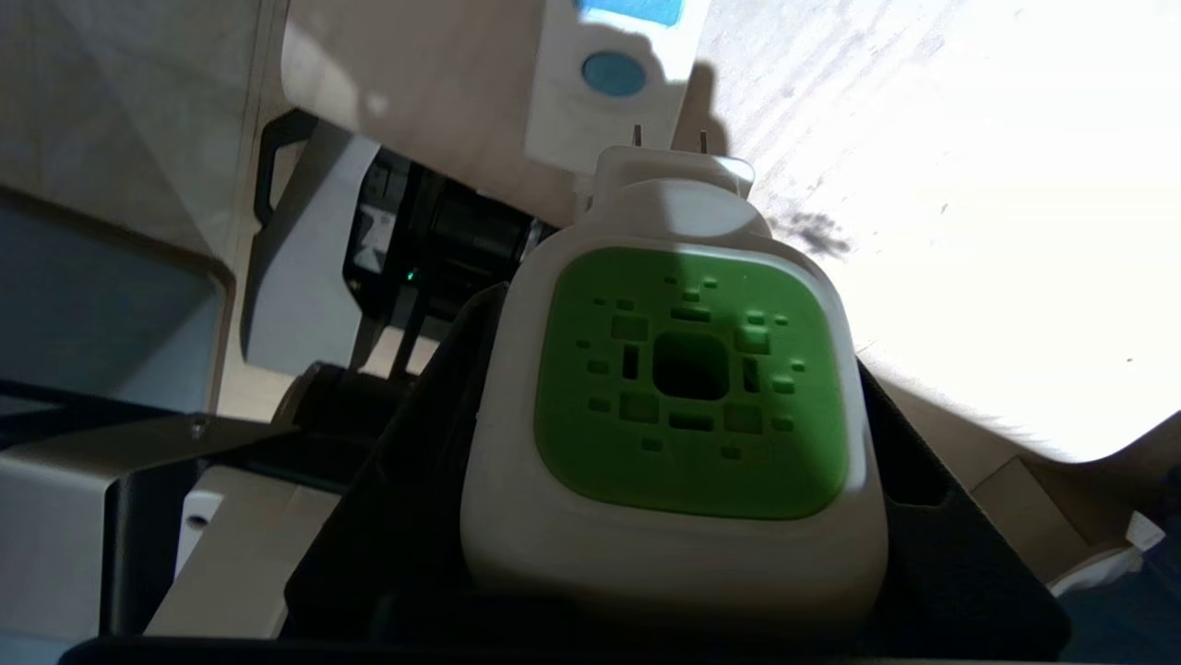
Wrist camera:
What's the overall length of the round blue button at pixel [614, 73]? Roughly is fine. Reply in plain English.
I make the round blue button at pixel [614, 73] about 2cm.
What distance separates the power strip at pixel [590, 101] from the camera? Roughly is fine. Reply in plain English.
Maybe 22cm.
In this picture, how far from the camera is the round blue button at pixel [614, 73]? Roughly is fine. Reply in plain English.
Roughly 22cm.
